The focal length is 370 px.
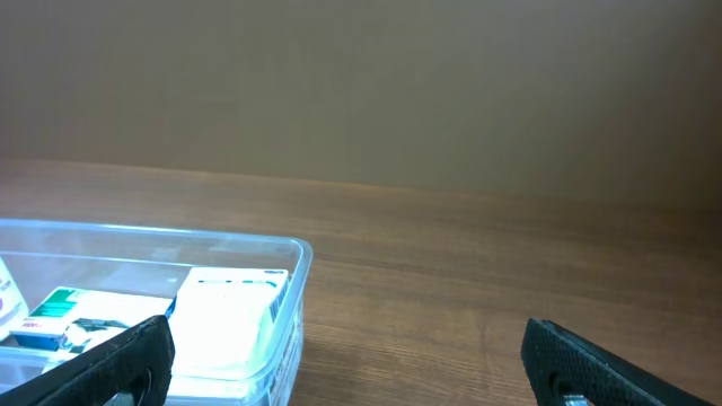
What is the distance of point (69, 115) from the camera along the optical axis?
67.1 centimetres

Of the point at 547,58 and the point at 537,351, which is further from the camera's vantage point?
the point at 547,58

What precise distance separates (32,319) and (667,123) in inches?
30.10

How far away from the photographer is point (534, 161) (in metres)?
0.568

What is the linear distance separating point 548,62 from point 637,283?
30.2 centimetres

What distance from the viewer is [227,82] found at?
1.935 ft

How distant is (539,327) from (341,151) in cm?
54.2

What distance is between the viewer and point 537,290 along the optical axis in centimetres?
39.1

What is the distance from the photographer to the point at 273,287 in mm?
269

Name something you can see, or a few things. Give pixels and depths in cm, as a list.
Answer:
- white box (226,315): 24.6 cm

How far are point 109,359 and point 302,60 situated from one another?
0.543 metres

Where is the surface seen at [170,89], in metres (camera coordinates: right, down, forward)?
(-0.314, -0.189, 0.612)

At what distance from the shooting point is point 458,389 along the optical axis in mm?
285

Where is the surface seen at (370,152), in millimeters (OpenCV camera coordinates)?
(21, -81, 607)

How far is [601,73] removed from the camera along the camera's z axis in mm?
495

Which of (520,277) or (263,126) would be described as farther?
(263,126)

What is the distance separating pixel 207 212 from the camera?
537mm

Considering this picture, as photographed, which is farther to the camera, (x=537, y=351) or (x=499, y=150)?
(x=499, y=150)
